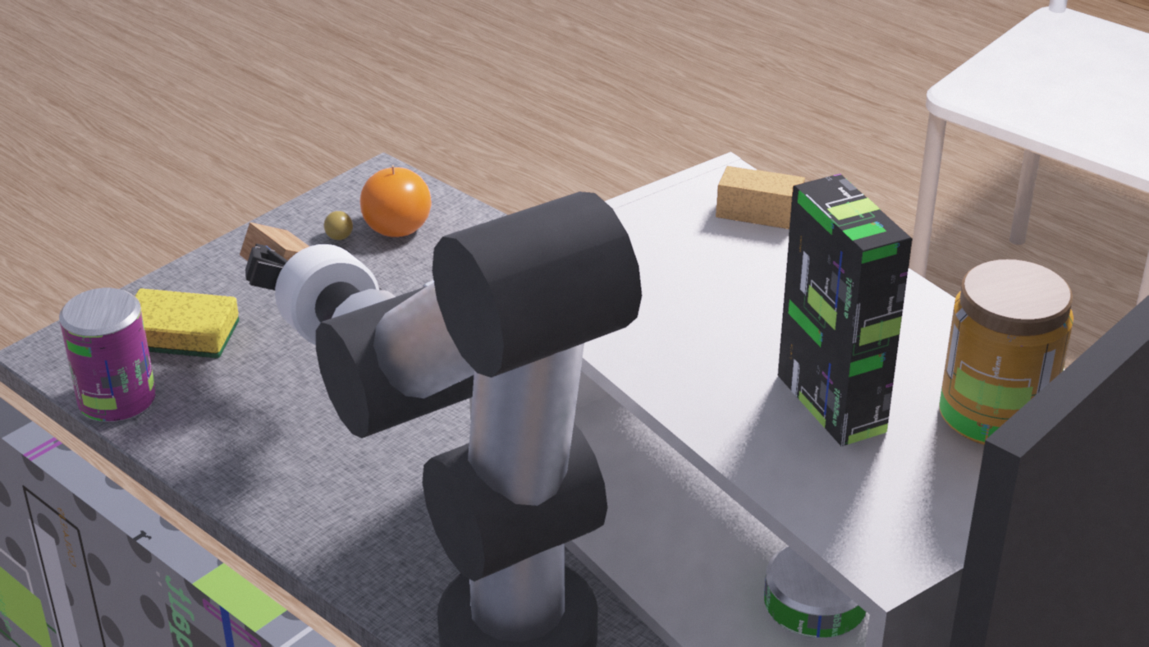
Taking depth into account, the ball at (338, 225) and the box at (756, 196) are 56 centimetres apart.
Between the jar at (1003, 344) and point (372, 154), the object deeper in the scene is point (372, 154).
Measured from the camera, the closer of point (432, 118) and the can at (107, 355) is the can at (107, 355).
Checking the box at (756, 196) against the ball at (338, 225), the farther from the camera turns out to be the ball.
In this image, point (369, 183) is behind point (701, 494) by roughly 33 centimetres.
The straight-line distance between the jar at (1003, 344) and the can at (107, 355) is 83 centimetres.
